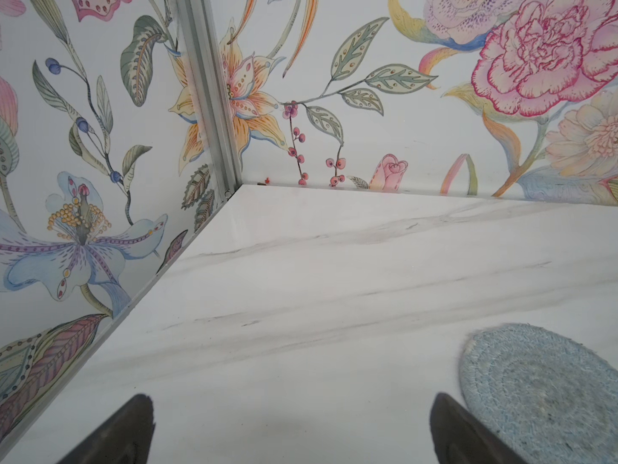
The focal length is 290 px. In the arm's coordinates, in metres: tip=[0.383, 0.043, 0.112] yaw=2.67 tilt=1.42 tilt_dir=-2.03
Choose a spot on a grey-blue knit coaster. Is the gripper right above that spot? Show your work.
Grey-blue knit coaster: pixel (564, 416)
Going straight down, the gripper lands: below the picture
Gap right in the picture ≈ 0.166 m
Gap up in the picture ≈ 0.042 m
Picture right, in the arm's axes = (cos(yaw), sin(yaw)) = (cos(2.67), sin(2.67)) = (-0.891, 0.454)
Picture up, in the arm's axes = (-sin(yaw), cos(yaw)) = (-0.454, -0.891)
Move = gap right · picture right + gap up · picture up = 0.166 · (-0.891, 0.454) + 0.042 · (-0.454, -0.891) = (-0.167, 0.038) m
New position = tip + move = (0.383, 0.043) + (-0.167, 0.038) = (0.216, 0.081) m
Distance to move = √((-0.167)² + 0.038²) = 0.171 m
Lined up (within 0.02 m)? 0.171 ≥ 0.02, so no
